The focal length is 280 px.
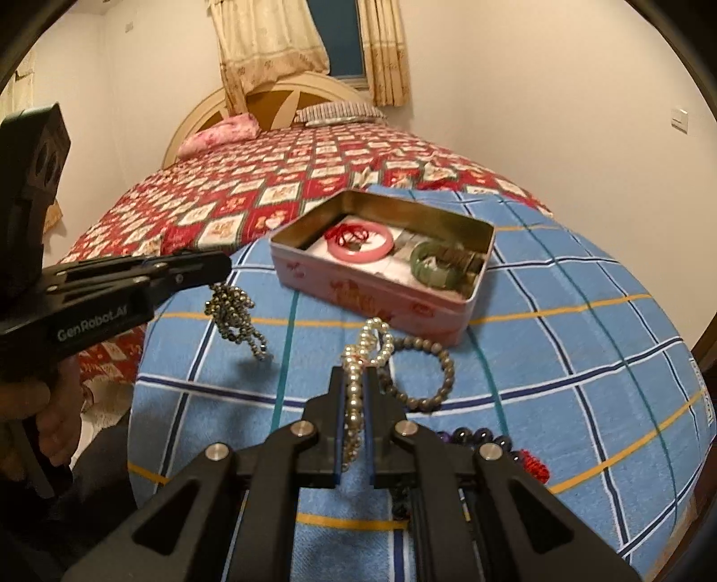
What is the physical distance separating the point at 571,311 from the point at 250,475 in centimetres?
29.3

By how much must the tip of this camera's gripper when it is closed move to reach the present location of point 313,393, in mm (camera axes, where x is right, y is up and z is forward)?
(-27, -25, 55)

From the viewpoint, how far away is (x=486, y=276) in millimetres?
266

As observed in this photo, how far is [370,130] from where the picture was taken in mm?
1194

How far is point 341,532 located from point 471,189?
0.55 meters

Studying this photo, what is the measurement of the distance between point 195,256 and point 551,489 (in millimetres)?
258

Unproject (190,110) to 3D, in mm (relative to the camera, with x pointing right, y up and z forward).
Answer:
(-1277, 1566, 1511)

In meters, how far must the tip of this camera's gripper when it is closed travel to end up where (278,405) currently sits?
0.08

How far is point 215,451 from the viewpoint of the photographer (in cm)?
6.3

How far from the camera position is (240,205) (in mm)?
481

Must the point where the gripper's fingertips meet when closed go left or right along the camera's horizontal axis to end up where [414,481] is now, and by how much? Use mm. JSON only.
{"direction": "right", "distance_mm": 17}

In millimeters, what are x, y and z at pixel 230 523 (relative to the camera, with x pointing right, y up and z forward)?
(-31, -57, 50)

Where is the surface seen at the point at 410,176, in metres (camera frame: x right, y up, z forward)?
(0.115, 0.246, 0.472)

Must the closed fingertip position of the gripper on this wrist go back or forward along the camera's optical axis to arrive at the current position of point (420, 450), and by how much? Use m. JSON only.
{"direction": "back", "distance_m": 0.062}

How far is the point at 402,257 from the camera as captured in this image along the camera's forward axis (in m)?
0.29

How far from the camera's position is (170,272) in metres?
0.11

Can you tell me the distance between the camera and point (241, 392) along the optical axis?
18.3 centimetres

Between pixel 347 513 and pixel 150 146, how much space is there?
2.71 meters

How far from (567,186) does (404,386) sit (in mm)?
1497

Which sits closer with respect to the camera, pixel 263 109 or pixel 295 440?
pixel 295 440

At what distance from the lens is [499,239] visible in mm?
310

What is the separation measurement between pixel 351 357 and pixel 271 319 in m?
0.13

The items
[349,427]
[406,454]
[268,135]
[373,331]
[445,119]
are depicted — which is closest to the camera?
[406,454]

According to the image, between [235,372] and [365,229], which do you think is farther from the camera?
[365,229]

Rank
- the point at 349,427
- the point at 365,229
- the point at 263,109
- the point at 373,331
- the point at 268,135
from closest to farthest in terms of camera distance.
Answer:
the point at 349,427, the point at 373,331, the point at 365,229, the point at 268,135, the point at 263,109

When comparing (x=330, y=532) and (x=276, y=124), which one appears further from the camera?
(x=276, y=124)

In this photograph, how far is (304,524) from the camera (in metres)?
0.12
